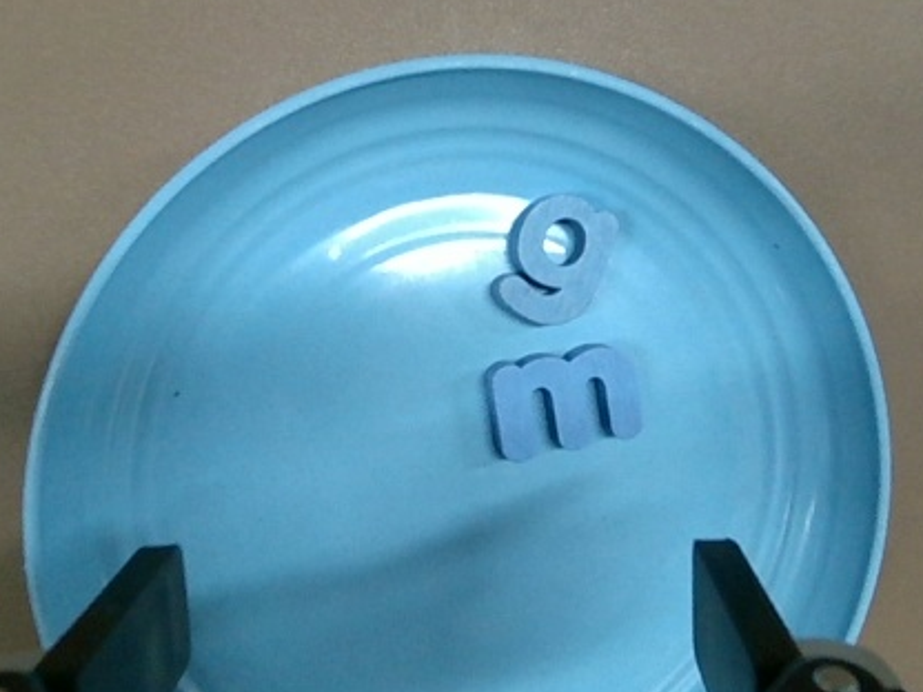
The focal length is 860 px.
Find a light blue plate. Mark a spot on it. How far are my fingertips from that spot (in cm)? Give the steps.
Where the fingertips would meet: pixel (440, 553), depth ~ 16.4 cm
Light blue plate: pixel (416, 597), depth ~ 20.7 cm
Forward = object depth - fingertip depth = 20.7 - 16.4 = 4.3 cm
Right of the fingertips ~ -0.9 cm
Down from the fingertips ~ 2.7 cm
Total distance = sqrt(forward**2 + right**2 + down**2) = sqrt(4.3**2 + (-0.9)**2 + 2.7**2) = 5.2 cm
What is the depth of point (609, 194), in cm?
21.4
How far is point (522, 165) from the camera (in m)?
0.21
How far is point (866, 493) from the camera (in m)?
0.21
